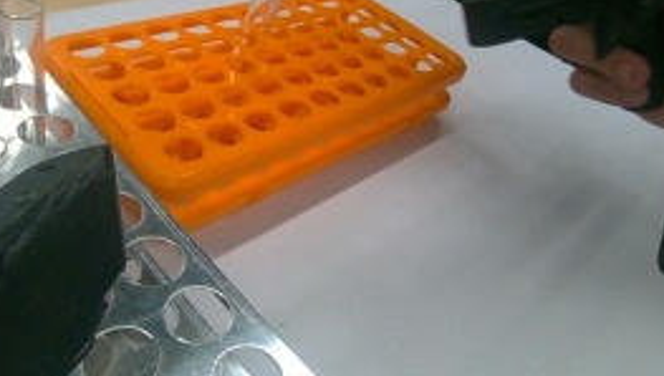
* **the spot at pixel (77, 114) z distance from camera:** 8.1 inches
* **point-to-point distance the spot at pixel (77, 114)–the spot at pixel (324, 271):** 5.3 inches
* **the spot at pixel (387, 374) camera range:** 9.5 inches
